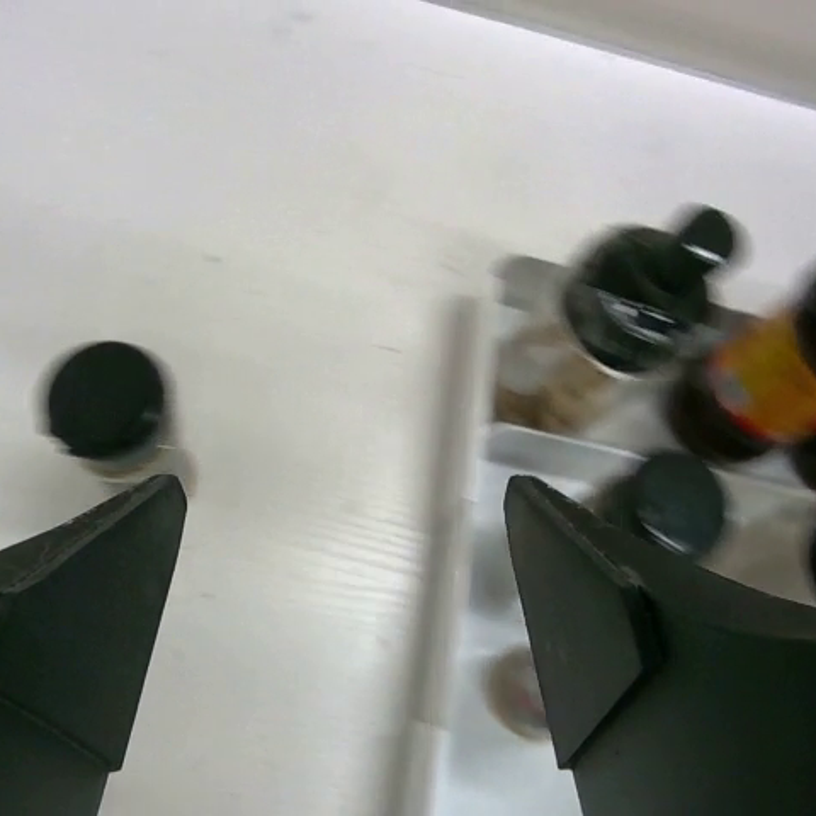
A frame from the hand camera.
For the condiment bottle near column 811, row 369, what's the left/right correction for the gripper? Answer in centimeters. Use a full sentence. To line the gripper up with the condiment bottle near column 811, row 369, it needs to move 18.9 cm to the right.
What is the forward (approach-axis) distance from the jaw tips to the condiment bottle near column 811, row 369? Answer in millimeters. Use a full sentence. The fingertips would draw level with the condiment bottle near column 811, row 369 after a forward move of 104 mm.
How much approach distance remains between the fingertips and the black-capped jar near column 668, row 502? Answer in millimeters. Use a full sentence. In the pointing direction, the distance still to close between the jaws and the black-capped jar near column 668, row 502 is 38 mm.
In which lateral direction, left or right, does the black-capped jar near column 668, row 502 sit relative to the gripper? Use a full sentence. Relative to the end effector, the black-capped jar near column 668, row 502 falls on the right.
